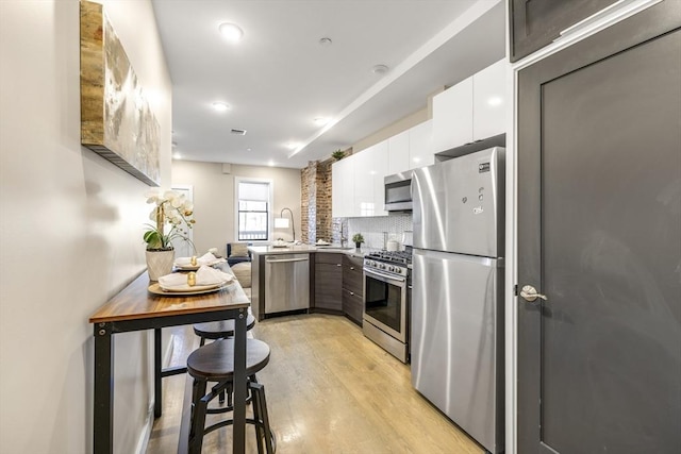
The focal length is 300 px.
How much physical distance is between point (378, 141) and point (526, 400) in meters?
3.85

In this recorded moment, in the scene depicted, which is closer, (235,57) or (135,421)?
(135,421)

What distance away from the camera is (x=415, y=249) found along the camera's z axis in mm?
2387

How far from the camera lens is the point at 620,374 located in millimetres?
1182

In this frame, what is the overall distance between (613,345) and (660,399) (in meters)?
0.20

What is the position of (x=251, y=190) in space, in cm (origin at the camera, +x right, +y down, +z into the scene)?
(-232, -94, 794)

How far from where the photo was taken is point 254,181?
25.8 ft

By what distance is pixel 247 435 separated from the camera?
193cm

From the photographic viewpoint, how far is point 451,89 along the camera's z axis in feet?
7.57

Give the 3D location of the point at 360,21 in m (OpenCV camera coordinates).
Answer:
(0.15, -1.56, 2.31)

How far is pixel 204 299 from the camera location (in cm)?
128

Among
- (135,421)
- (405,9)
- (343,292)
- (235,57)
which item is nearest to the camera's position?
(135,421)

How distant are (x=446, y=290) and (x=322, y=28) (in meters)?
2.20

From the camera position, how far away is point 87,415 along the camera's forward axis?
3.33 ft

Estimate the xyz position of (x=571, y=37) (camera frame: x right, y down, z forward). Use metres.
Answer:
(1.00, -0.82, 1.32)

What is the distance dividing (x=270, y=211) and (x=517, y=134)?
6.97 meters

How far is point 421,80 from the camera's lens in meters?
2.97

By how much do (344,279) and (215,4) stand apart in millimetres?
3280

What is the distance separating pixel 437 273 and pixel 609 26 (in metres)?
1.51

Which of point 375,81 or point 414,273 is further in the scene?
point 375,81

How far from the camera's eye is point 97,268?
3.69ft

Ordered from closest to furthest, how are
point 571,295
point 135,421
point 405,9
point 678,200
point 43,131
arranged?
point 43,131, point 678,200, point 571,295, point 135,421, point 405,9

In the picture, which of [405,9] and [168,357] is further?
[168,357]
